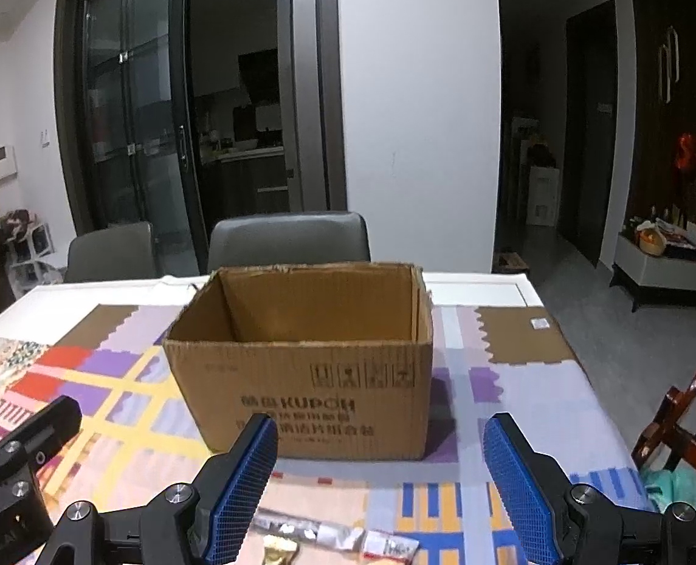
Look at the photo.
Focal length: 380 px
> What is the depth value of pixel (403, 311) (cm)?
41.9
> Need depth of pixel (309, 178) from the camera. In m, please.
1.611
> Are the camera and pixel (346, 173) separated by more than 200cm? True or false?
False
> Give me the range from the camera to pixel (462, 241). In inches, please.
57.4
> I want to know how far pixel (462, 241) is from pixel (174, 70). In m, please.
1.492
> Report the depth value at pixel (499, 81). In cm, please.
116.0
